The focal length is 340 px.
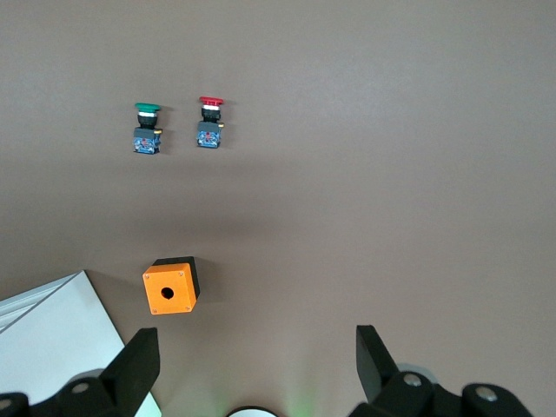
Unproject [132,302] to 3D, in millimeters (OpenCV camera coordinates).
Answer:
(-284, 179, 644)

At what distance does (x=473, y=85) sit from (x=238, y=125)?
15.14 inches

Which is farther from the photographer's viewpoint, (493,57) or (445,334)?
(445,334)

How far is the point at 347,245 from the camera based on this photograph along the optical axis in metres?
0.61

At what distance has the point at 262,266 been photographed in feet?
2.04

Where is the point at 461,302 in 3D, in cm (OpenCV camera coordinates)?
(34.5, 17.6, 63.4)

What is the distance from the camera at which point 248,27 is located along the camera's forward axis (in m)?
0.52

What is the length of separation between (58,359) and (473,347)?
736 mm

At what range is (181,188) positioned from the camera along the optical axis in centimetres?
58.6

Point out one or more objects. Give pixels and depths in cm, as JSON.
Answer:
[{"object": "cabinet", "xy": [52, 348], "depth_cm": 49.6}]

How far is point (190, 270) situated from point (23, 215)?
1.058 ft

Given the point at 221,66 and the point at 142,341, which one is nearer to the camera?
the point at 142,341

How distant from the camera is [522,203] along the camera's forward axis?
1.907 feet

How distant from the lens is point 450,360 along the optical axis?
2.190ft

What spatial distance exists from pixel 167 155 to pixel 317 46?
303mm

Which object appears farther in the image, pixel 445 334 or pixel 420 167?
pixel 445 334

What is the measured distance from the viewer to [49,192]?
1.938ft

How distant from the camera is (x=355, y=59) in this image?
1.728 ft
